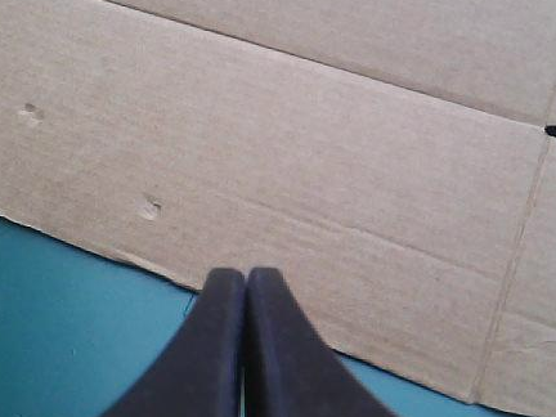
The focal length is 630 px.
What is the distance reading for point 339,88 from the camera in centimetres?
24.3

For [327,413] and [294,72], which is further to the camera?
[294,72]

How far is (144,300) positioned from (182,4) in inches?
4.72

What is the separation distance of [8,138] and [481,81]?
0.190m

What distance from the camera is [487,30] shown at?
23.8cm

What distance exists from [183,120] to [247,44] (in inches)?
1.58

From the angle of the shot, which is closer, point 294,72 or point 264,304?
point 264,304

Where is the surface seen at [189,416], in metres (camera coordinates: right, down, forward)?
(-0.010, 0.023, 0.074)

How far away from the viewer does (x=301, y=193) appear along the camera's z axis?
237 mm

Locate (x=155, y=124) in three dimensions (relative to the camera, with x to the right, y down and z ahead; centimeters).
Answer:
(-4.9, -3.3, 24.8)

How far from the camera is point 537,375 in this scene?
22.1 cm

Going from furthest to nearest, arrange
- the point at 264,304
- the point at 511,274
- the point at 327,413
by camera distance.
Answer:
the point at 511,274, the point at 264,304, the point at 327,413

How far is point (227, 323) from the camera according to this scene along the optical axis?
97 millimetres

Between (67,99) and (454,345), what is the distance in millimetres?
176

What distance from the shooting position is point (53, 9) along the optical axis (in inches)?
10.44

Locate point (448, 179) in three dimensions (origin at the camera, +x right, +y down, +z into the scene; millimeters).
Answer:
(61, -11, 233)

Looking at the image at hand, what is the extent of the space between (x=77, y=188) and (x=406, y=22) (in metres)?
0.143

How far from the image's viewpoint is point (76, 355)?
0.776ft

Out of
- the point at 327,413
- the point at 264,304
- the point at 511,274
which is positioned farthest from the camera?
the point at 511,274

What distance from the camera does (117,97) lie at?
0.829 feet

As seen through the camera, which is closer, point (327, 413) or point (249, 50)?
point (327, 413)

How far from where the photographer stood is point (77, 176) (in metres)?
0.249
